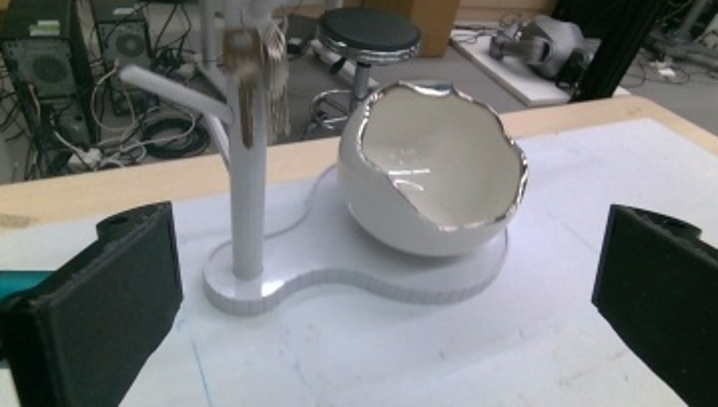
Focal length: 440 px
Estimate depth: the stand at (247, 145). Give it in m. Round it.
I'd estimate 0.19 metres.
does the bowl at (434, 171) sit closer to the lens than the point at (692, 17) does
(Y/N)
Y
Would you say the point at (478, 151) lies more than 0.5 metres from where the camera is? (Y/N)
N
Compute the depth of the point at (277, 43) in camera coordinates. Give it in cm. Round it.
I'd say 17 centimetres.
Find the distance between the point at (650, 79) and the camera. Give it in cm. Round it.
About 269 centimetres from the camera.
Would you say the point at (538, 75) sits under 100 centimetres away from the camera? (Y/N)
N
